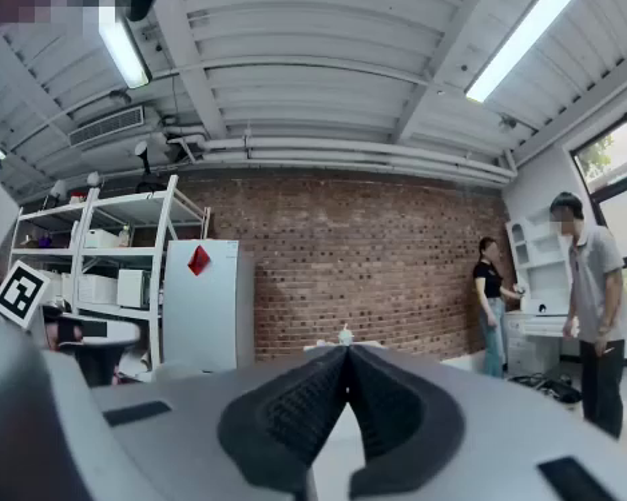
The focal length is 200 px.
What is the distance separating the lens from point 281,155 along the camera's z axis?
189.2 centimetres

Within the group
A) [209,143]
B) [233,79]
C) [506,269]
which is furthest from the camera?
[506,269]

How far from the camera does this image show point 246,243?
1.962 metres

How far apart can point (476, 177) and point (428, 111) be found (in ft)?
3.787

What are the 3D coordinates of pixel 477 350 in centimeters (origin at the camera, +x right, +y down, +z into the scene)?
(183.3, 119.8, 172.0)

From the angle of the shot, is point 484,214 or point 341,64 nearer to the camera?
point 341,64

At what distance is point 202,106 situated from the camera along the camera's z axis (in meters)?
1.520

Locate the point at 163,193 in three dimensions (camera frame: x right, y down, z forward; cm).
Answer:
(-112.2, -40.7, 133.8)

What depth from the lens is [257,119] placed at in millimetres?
1908

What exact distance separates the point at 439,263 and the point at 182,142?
2940mm

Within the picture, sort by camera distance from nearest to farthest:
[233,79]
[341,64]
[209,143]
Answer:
[341,64] < [233,79] < [209,143]

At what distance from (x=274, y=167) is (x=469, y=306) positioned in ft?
8.952

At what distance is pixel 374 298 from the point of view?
1.866m

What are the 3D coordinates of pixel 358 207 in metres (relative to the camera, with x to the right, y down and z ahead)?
(0.476, -0.456, 2.071)

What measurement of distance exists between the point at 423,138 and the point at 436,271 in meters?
1.608

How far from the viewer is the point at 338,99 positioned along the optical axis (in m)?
1.641

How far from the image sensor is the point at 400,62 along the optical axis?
1.182 meters

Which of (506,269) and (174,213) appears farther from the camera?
(506,269)

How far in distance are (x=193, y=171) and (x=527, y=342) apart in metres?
4.164

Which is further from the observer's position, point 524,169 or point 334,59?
point 524,169

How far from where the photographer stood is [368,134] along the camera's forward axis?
205.1cm

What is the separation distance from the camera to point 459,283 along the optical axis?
6.235 feet

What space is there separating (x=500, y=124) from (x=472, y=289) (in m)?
1.803
